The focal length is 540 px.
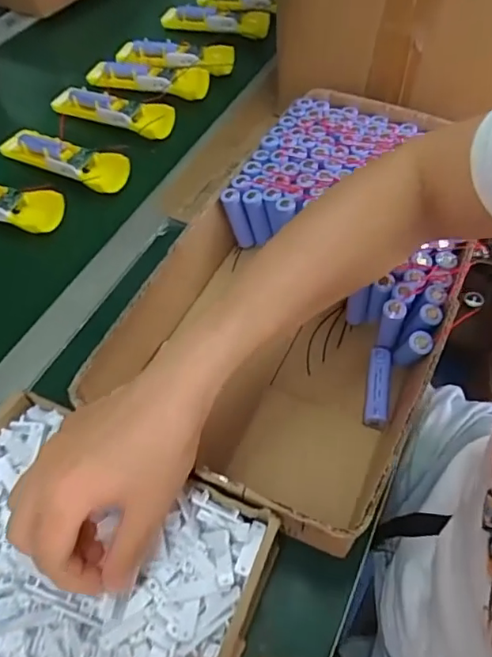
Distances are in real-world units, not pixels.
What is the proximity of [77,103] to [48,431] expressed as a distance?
1.475 feet

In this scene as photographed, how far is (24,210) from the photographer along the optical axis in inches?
22.39

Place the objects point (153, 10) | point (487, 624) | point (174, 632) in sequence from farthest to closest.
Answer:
point (153, 10)
point (174, 632)
point (487, 624)

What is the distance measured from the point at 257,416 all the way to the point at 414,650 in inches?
7.80

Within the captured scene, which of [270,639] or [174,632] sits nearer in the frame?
[174,632]

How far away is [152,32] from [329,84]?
47.6 cm

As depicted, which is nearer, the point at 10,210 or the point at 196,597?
the point at 196,597

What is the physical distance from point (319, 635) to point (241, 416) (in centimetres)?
16.1

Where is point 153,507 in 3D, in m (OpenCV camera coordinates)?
(-0.052, 0.101, 0.315)

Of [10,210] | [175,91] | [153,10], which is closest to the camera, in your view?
[10,210]

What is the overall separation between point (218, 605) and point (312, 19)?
2.006ft

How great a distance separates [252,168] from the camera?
20.03 inches

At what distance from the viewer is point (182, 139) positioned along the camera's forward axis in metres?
0.646

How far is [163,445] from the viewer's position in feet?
1.017

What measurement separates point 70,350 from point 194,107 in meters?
0.364

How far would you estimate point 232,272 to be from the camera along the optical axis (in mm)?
521

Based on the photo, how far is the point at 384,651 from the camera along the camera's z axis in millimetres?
466

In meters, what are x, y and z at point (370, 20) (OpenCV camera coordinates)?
(0.145, -0.360, 0.602)

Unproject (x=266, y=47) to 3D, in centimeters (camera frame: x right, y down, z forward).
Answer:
(3.0, -41.1, 76.4)

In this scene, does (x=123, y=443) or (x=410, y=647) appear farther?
(x=410, y=647)

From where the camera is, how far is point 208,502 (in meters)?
0.347

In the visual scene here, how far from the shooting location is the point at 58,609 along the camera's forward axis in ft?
1.124

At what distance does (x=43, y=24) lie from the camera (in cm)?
78.8
